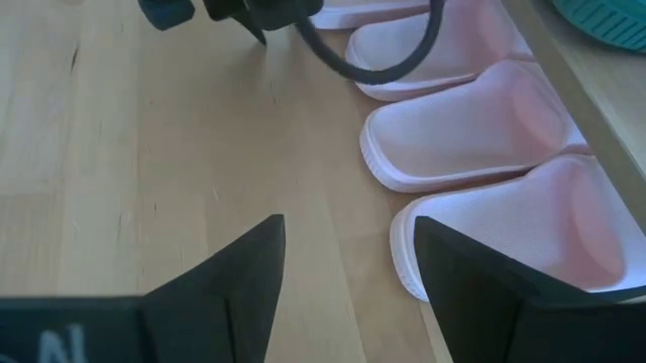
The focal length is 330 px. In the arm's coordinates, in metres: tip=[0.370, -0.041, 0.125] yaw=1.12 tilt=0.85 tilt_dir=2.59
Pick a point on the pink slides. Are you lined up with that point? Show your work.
Pink slides: pixel (474, 131)
Where the gripper would land, going straight down: (316, 300)
Error right in the picture ≈ 0.135 m
Error up in the picture ≈ 0.137 m
Picture right, in the arm's axes = (cos(yaw), sin(yaw)) = (cos(1.12), sin(1.12)) = (0.436, 0.900)
Picture up, in the arm's axes = (-sin(yaw), cos(yaw)) = (-0.900, 0.436)
Move = error right × picture right + error up × picture up = 0.135 × (0.436, 0.900) + 0.137 × (-0.900, 0.436) = (-0.064, 0.181) m
Goal = tip + move = (0.370, -0.041) + (-0.064, 0.181) = (0.306, 0.140) m
Length of the move = √((-0.064)² + 0.181²) = 0.192 m
Lined up (within 0.02 m)? 0.192 ≥ 0.02, so no
